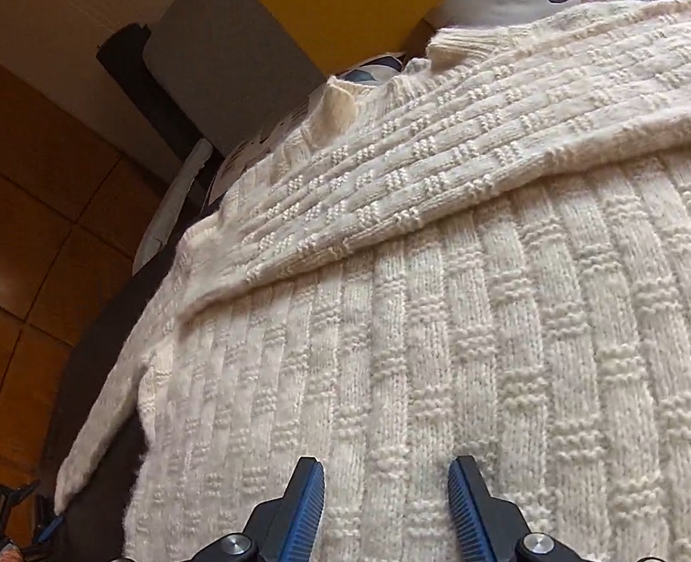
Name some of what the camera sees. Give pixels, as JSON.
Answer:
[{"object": "cream cable-knit sweater", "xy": [525, 328]}]

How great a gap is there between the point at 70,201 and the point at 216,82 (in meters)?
0.695

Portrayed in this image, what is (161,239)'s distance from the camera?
2.719ft

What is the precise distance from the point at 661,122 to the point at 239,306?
246 mm

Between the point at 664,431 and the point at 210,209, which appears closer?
the point at 664,431

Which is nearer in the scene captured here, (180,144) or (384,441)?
(384,441)

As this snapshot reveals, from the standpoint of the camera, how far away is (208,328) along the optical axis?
26.2 centimetres

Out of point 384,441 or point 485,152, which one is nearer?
point 384,441

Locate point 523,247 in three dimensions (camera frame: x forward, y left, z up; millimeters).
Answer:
(141, -66, 14)

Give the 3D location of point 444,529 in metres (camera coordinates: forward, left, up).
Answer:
(0.098, -0.028, -0.071)

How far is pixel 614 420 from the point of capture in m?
0.084

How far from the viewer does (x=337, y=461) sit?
13.4 cm

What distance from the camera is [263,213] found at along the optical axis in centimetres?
28.8

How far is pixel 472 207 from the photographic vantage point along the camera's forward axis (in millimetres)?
170

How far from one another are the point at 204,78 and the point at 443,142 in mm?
933

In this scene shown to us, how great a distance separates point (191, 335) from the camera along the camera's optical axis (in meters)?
0.274

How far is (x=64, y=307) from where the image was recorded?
1.048 m

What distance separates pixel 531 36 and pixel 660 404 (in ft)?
0.798
